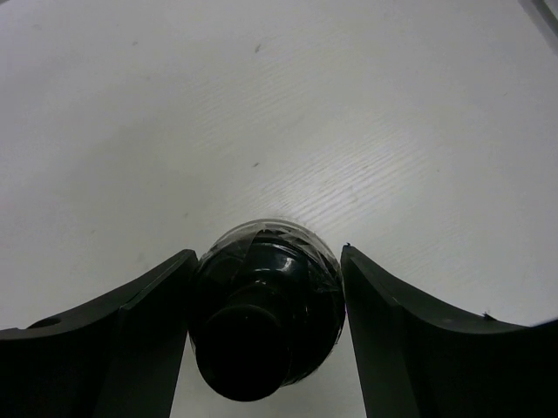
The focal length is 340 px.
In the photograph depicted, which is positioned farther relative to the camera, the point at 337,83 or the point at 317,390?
the point at 337,83

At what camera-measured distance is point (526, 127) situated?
0.239 metres

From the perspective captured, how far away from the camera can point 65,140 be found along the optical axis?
255 mm

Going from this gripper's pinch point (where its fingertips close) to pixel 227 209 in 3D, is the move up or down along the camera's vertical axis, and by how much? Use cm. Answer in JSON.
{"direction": "up", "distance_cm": 2.1}

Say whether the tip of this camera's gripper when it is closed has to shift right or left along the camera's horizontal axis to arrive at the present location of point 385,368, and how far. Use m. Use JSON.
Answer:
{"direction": "right", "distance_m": 0.032}

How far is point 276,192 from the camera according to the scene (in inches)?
9.50

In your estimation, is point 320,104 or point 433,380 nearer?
point 433,380

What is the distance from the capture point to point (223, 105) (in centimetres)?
25.2

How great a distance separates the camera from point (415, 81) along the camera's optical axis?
247mm

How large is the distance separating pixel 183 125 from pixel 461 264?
0.715 feet

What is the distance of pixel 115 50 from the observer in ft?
0.862

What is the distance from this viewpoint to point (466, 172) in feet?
0.777

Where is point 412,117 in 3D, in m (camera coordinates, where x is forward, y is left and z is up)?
(0.244, -0.094, 0.068)

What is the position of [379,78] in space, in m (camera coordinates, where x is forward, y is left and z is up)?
(0.249, -0.072, 0.097)

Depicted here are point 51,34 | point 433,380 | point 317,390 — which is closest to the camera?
point 433,380

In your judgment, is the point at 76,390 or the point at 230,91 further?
the point at 230,91

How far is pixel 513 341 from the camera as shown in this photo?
1.68 inches

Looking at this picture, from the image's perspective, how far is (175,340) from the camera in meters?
0.116

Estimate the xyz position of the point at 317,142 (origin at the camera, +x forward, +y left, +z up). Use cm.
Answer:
(24.5, -2.7, 5.0)

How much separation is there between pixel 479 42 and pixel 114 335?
295mm

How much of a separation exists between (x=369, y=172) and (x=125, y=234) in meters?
0.178

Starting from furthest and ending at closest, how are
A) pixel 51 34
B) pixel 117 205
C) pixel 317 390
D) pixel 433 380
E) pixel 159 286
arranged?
pixel 51 34 > pixel 117 205 > pixel 317 390 > pixel 159 286 > pixel 433 380

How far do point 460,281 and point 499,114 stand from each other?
12.2 centimetres

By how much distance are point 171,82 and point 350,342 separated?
0.227m

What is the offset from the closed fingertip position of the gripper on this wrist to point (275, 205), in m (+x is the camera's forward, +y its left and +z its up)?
(0.091, -0.002, 0.024)

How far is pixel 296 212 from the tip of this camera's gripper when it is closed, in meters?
0.093

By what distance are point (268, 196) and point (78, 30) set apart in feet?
0.664
